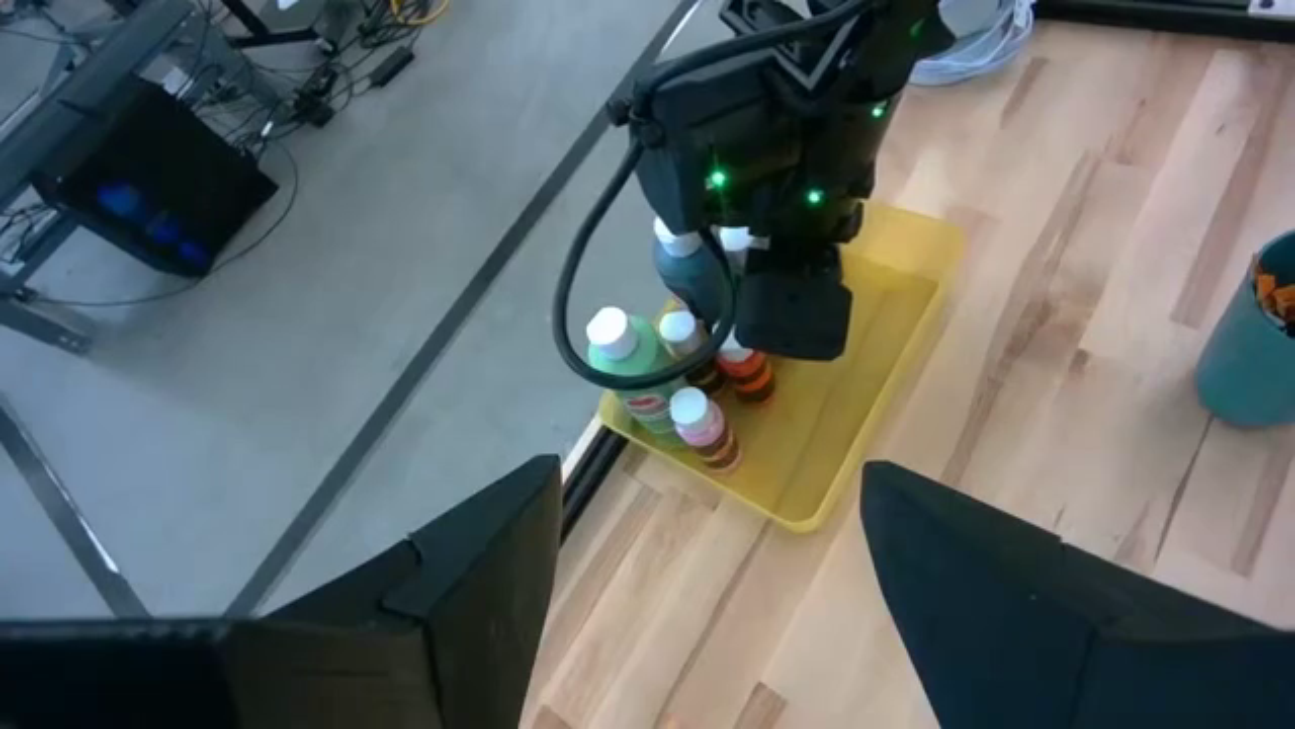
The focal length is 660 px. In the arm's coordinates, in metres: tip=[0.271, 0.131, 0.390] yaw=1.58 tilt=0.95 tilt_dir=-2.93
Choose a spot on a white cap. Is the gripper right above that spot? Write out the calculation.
White cap: at (610, 331)
Where the gripper would land: (840, 712)
Gap right in the image ≈ -0.099 m
Gap up in the image ≈ 0.199 m
Image right, in the arm's axes = (cos(yaw), sin(yaw)) = (cos(1.58), sin(1.58)) = (-0.009, 1.000)
Image up, in the arm's axes = (-sin(yaw), cos(yaw)) = (-1.000, -0.009)
Move = gap right × image right + gap up × image up = -0.099 × (-0.009, 1.000) + 0.199 × (-1.000, -0.009) = (-0.198, -0.101) m
Target = tip + move = (0.271, 0.131) + (-0.198, -0.101) = (0.073, 0.030) m
Length of the move = √((-0.198)² + (-0.101)²) = 0.222 m
Lined up (within 0.02 m)? 0.222 ≥ 0.02, so no
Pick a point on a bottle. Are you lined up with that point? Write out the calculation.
Bottle: at (703, 428)
Where the gripper would land: (840, 712)
Gap right in the image ≈ -0.060 m
Gap up in the image ≈ 0.167 m
Image right, in the arm's axes = (cos(yaw), sin(yaw)) = (cos(1.58), sin(1.58)) = (-0.009, 1.000)
Image up, in the arm's axes = (-sin(yaw), cos(yaw)) = (-1.000, -0.009)
Move = gap right × image right + gap up × image up = -0.060 × (-0.009, 1.000) + 0.167 × (-1.000, -0.009) = (-0.166, -0.062) m
Target = tip + move = (0.271, 0.131) + (-0.166, -0.062) = (0.105, 0.069) m
Length of the move = √((-0.166)² + (-0.062)²) = 0.177 m
Lined up (within 0.02 m)? 0.177 ≥ 0.02, so no
